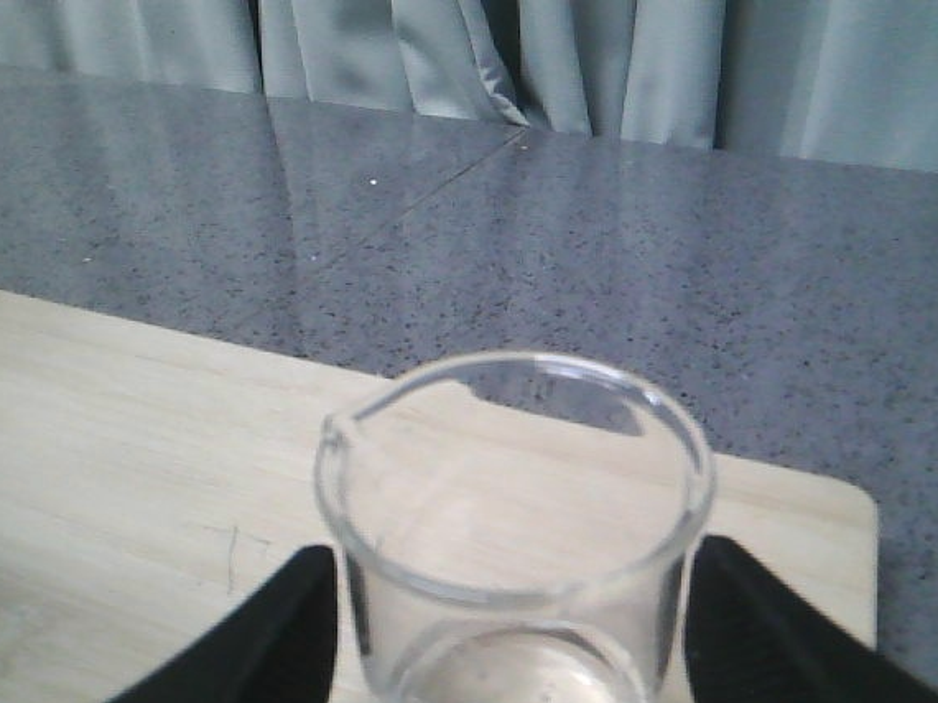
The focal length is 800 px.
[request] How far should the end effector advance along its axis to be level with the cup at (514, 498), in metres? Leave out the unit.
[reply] 0.057
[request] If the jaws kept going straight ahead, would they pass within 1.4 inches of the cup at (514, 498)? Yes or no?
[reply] yes
